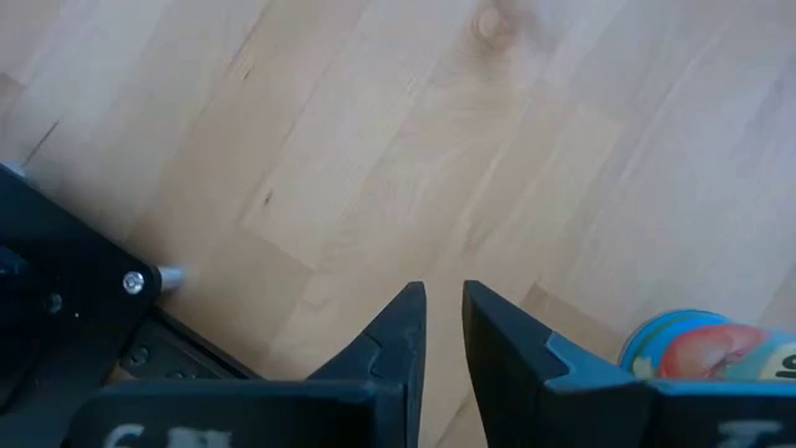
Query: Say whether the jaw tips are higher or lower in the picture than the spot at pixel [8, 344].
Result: higher
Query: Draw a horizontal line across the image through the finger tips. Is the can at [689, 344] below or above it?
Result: below
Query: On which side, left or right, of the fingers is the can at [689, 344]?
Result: right
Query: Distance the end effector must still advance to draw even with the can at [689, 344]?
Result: 3.5 cm
